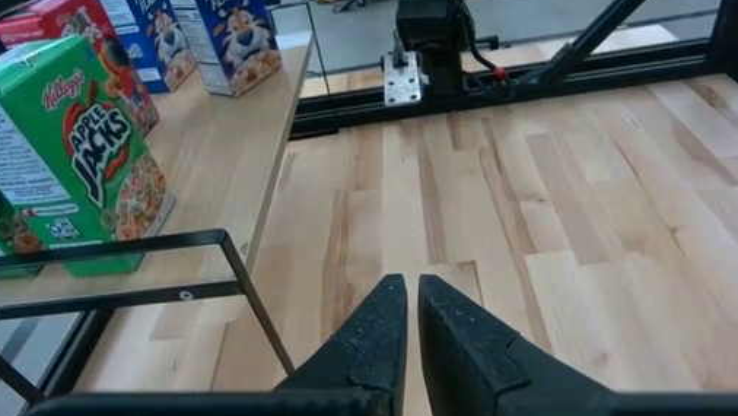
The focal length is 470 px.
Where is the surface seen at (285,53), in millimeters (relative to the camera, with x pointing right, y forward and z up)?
(-93, 521, 171)

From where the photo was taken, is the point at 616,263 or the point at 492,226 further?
the point at 492,226

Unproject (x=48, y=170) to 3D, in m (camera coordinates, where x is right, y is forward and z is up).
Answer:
(-0.159, 0.232, 0.019)

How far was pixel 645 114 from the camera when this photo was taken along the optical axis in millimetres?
569

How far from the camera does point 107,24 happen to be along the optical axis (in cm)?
39.0

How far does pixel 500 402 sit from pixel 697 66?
0.719m

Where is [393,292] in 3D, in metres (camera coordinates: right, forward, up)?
(0.005, 0.094, -0.017)

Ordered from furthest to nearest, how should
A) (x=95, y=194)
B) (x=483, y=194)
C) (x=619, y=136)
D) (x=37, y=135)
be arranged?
(x=619, y=136)
(x=483, y=194)
(x=95, y=194)
(x=37, y=135)

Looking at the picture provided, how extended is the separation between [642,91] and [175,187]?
57.8 cm

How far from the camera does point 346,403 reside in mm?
35

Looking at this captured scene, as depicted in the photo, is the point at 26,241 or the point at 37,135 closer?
the point at 37,135

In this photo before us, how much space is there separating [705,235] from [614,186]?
3.75 inches

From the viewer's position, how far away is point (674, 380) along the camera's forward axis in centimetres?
32.4

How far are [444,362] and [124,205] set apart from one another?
0.256 meters

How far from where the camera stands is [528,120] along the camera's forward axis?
602 mm

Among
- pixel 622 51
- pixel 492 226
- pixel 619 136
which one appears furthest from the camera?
pixel 622 51

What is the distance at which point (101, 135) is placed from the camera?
10.47 inches

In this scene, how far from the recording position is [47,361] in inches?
15.95

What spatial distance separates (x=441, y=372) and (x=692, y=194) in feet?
1.584

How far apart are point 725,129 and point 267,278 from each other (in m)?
0.526

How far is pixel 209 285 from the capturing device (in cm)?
26.6

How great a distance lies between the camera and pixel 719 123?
53.1 centimetres
